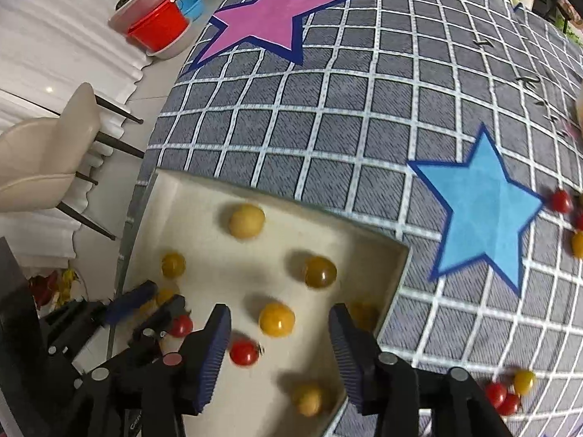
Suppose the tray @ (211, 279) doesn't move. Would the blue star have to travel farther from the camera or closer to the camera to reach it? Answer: farther
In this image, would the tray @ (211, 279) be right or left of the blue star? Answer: left
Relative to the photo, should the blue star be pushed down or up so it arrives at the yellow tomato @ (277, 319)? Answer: down
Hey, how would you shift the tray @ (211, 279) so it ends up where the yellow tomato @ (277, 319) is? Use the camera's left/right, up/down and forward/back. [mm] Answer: 55 to the right; 21 down; 42 back
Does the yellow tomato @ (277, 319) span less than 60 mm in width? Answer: yes
